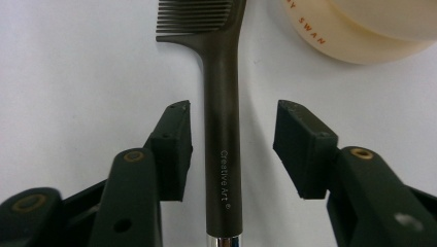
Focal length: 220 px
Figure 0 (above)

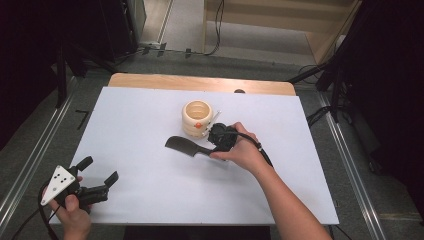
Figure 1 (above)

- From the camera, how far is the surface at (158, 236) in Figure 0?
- 51 millimeters.
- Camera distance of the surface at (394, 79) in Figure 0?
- 139 millimeters.
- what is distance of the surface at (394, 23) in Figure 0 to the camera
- 88 millimeters.
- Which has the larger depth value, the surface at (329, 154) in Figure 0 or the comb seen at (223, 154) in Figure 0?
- The comb seen at (223, 154) in Figure 0.
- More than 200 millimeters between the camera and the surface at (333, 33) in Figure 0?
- No.
